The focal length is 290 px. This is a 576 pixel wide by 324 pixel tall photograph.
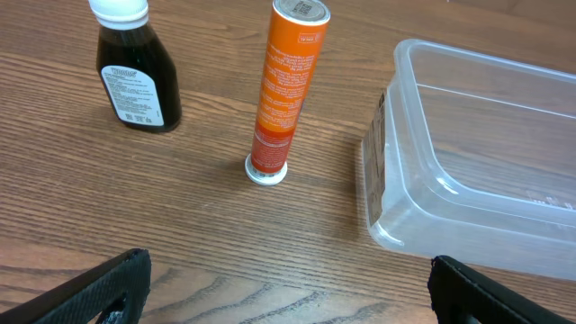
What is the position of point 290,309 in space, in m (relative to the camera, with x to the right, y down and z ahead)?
(0.001, 0.093, 0.186)

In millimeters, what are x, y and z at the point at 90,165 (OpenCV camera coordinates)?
(-149, 2, 217)

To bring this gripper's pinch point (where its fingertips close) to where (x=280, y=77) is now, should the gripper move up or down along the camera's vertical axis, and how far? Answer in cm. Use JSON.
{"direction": "up", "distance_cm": 7.8}

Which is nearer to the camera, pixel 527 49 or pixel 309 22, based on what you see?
pixel 309 22

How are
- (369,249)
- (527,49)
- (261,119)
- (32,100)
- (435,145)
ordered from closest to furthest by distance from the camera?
(261,119)
(369,249)
(32,100)
(435,145)
(527,49)

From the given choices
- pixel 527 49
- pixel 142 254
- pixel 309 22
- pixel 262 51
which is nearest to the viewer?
pixel 142 254

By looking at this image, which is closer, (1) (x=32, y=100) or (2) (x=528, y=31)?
(1) (x=32, y=100)

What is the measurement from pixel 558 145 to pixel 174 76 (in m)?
0.360

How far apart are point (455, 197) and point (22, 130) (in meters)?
0.301

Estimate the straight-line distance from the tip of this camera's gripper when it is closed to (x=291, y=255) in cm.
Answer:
11.5

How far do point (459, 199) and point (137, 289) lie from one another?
0.142m

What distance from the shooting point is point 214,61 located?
1.019ft

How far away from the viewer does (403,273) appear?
21.4cm

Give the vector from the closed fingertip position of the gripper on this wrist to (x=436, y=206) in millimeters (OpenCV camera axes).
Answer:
(78, -11, 58)

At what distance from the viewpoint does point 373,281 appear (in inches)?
8.14

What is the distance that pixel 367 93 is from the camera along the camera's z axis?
32.8 cm

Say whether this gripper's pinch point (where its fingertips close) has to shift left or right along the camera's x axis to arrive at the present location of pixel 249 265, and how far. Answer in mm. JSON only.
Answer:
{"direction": "left", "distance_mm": 26}

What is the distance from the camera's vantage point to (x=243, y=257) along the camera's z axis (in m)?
0.199

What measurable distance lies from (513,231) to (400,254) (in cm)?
7.7

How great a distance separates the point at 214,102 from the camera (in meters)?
0.277

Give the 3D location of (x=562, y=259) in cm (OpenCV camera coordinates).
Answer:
(19.0, 6.7, 20.1)

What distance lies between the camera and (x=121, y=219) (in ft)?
0.651

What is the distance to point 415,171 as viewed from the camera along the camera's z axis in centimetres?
15.7

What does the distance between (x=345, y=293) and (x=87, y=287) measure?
16.7 centimetres

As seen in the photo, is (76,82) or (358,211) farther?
(76,82)

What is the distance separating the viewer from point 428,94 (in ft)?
0.779

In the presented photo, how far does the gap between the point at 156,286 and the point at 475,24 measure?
59.1 cm
